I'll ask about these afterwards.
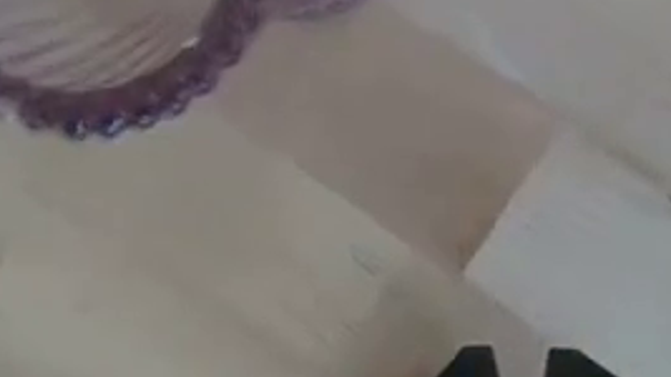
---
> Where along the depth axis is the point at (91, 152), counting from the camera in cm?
23.2
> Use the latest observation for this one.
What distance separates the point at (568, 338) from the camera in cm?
19.6
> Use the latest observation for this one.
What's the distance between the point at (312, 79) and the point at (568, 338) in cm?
9.0
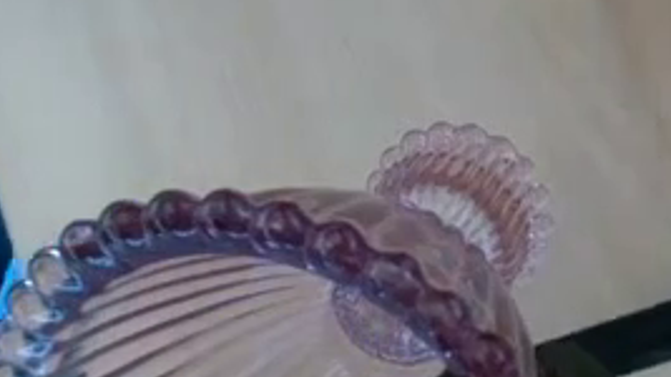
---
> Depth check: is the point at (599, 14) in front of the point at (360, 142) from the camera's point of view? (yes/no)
Yes
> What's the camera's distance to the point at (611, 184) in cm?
18.2
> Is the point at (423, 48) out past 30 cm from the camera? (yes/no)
No
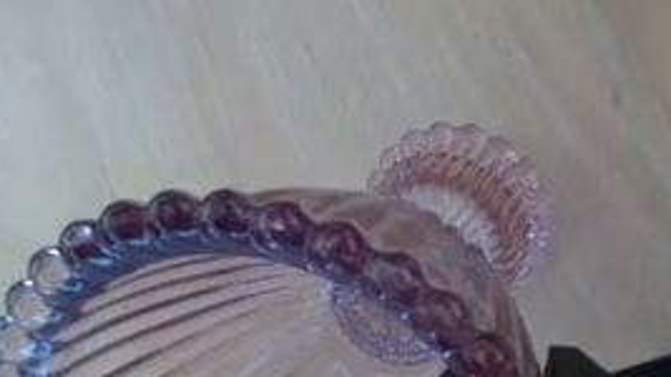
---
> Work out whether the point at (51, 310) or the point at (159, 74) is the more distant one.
point at (159, 74)
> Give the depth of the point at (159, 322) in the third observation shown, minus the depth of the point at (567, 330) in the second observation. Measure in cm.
-6.9
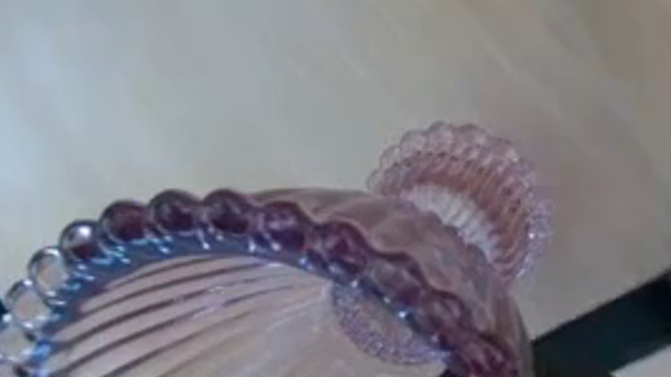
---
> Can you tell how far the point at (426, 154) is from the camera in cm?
14.7
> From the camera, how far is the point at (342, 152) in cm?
18.7
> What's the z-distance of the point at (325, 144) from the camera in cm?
19.0
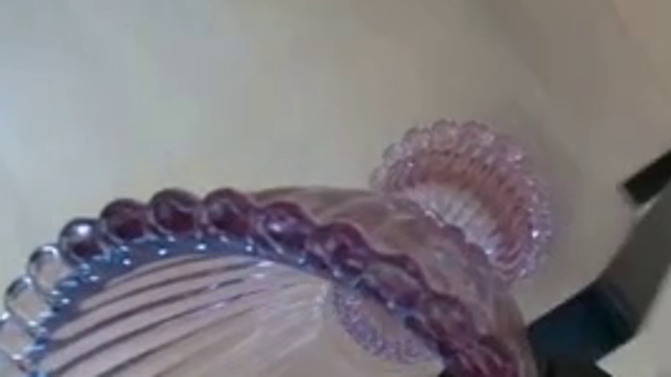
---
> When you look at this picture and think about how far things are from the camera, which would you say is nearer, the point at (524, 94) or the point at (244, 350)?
point at (244, 350)
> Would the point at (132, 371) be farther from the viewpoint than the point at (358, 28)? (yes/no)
No
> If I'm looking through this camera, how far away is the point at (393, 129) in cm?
17.2
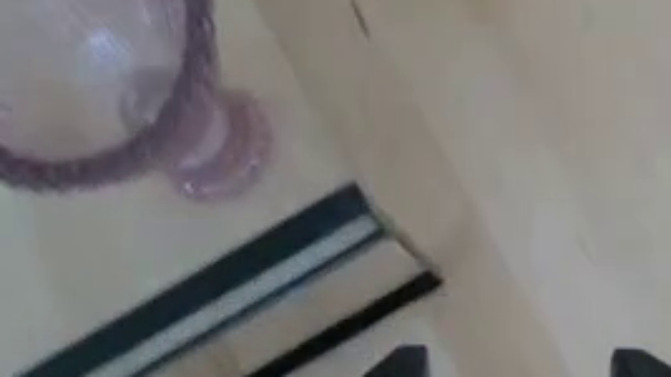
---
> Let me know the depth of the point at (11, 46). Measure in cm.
20.2
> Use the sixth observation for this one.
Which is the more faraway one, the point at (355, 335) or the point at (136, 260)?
point at (355, 335)
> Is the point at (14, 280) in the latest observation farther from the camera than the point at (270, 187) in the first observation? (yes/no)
Yes
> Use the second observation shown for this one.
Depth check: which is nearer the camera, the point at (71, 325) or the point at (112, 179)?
point at (71, 325)
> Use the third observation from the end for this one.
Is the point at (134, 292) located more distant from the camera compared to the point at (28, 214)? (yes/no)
No
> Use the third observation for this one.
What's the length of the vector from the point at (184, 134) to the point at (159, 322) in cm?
10.1
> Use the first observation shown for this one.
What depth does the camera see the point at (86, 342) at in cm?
24.8
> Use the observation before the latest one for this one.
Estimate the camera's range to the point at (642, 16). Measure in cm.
27.7
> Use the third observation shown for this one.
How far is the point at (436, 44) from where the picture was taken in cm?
17.7
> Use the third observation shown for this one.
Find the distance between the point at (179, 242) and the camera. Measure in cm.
10.6
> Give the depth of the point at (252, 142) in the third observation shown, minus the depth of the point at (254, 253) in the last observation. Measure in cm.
-3.1
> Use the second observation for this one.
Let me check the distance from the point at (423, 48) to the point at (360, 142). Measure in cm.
2.9
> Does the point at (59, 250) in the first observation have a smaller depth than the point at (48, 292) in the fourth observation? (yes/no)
No
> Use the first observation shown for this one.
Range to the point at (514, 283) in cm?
19.8
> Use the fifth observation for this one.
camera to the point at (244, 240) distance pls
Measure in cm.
10.0
